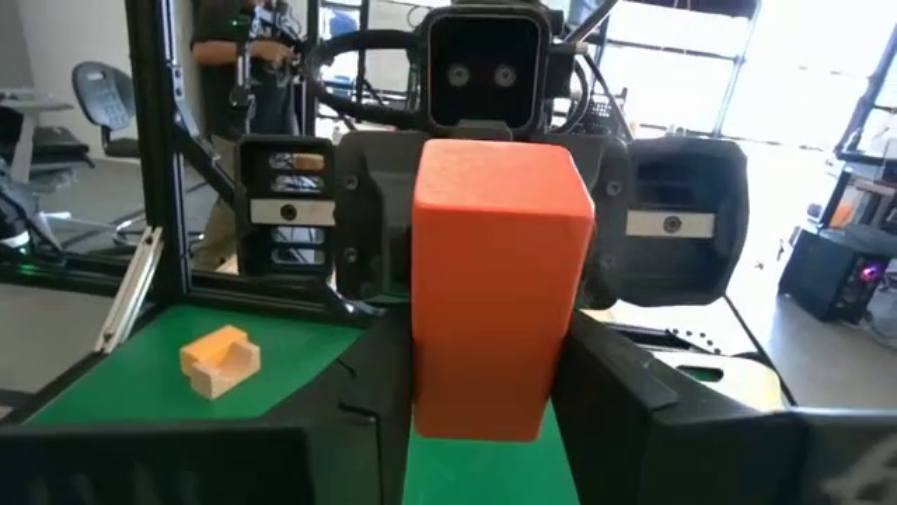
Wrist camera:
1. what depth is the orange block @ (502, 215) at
7.6 centimetres.
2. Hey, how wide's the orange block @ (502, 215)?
3.0 centimetres.
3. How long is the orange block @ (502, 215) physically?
6.5 centimetres.
